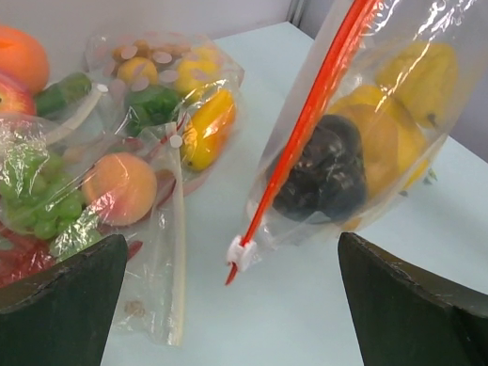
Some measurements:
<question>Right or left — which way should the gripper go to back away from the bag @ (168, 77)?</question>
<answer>right</answer>
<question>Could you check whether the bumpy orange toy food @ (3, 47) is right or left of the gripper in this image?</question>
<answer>left</answer>
